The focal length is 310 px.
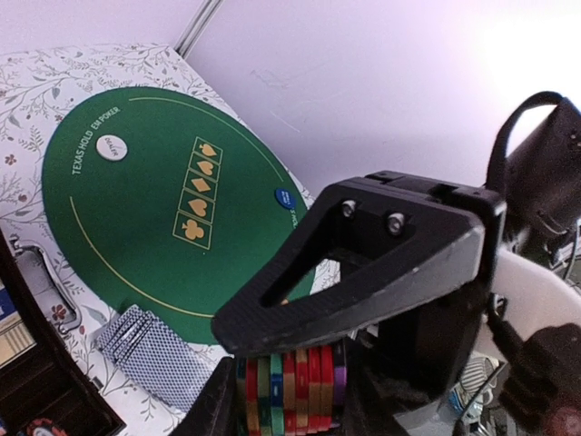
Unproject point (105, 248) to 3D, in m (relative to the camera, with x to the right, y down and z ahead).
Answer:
(-0.207, 0.039, 0.310)

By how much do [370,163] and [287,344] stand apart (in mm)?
638

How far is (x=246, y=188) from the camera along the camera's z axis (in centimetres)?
54.3

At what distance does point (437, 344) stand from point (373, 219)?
0.188ft

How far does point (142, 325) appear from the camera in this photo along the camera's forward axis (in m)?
0.270

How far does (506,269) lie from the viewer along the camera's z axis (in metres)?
0.099

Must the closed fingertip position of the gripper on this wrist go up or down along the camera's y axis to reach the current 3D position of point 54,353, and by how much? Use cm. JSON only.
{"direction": "down", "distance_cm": 6.4}

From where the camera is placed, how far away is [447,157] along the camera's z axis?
592mm

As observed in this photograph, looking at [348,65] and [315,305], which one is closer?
[315,305]

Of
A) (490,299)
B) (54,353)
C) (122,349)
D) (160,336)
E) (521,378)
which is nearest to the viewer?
(521,378)

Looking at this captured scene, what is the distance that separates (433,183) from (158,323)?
0.898ft

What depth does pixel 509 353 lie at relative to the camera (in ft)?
0.264

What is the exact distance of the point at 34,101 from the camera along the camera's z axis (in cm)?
32.8

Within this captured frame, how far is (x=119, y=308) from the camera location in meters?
0.284

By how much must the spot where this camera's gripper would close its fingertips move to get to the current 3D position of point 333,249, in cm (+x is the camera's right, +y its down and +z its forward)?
(1.7, -3.9, 2.1)

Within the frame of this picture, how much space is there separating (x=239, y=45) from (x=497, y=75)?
1.919 ft

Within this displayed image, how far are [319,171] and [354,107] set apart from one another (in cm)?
16.6

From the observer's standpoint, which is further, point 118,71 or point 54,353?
point 118,71

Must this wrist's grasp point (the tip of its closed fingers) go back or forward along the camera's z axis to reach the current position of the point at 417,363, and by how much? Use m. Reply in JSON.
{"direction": "forward", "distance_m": 0.021}

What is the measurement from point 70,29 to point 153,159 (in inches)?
12.71

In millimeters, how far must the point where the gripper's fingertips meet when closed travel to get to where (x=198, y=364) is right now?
228

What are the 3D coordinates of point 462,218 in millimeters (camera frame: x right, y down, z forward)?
(51, 1, 81)

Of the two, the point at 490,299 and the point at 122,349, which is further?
the point at 122,349

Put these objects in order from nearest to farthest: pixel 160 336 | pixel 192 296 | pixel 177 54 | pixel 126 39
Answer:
1. pixel 160 336
2. pixel 192 296
3. pixel 126 39
4. pixel 177 54

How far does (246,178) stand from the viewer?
560mm

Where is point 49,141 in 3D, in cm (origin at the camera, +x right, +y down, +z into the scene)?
(-31.7, -9.7, 32.0)

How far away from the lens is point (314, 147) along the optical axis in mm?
705
